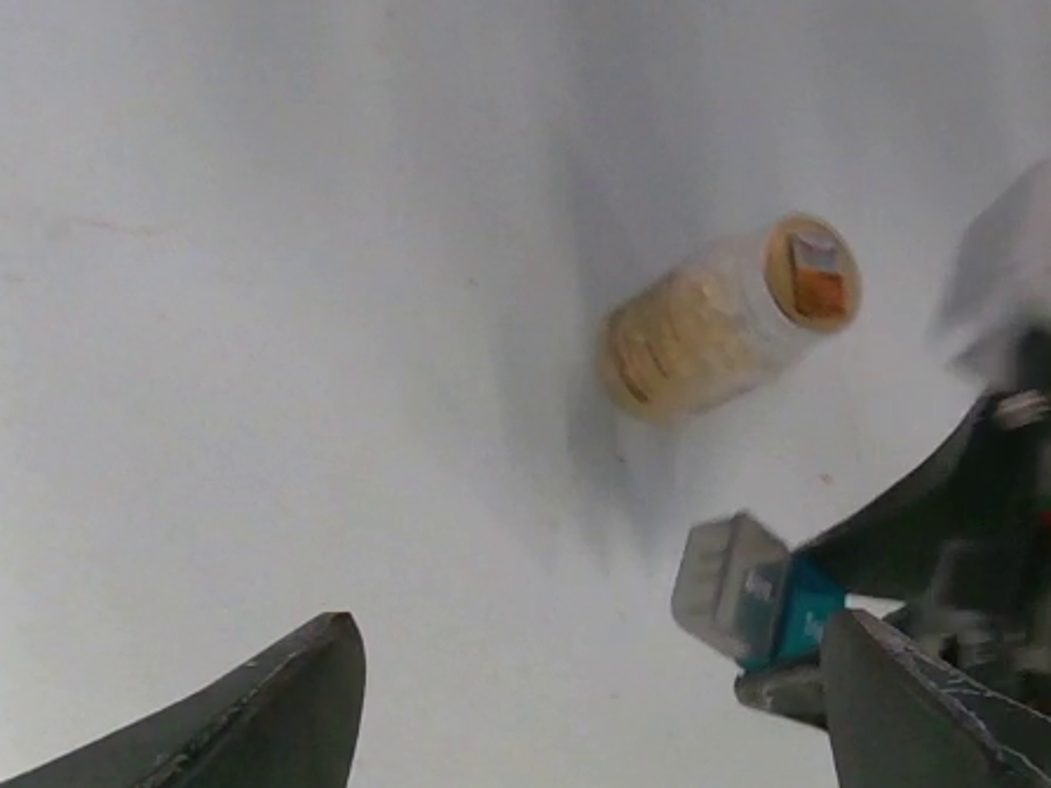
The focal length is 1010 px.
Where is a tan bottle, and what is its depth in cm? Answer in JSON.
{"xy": [730, 320], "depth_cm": 31.0}
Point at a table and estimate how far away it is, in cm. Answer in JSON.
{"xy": [66, 301], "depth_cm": 28.5}
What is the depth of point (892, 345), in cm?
45.5
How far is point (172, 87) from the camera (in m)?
0.311
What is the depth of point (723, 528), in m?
0.305
